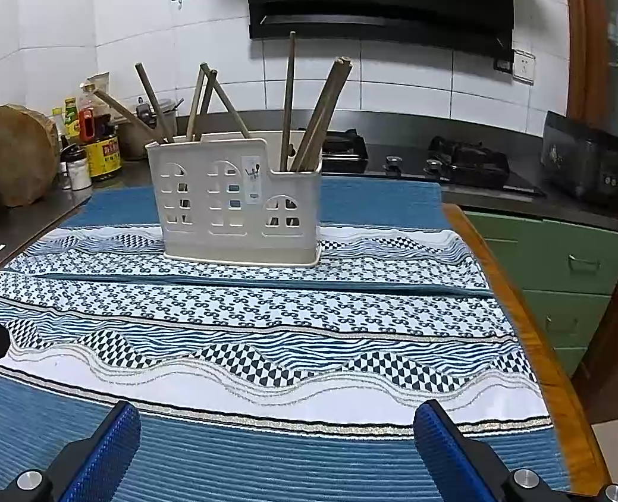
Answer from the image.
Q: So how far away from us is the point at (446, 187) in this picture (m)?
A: Around 0.83m
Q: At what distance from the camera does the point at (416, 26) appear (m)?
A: Around 1.02m
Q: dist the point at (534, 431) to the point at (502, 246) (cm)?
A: Around 72cm
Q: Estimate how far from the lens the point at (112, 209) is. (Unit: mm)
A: Around 611mm
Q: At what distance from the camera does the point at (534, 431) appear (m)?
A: Around 0.21m
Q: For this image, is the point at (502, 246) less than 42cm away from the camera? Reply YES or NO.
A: NO
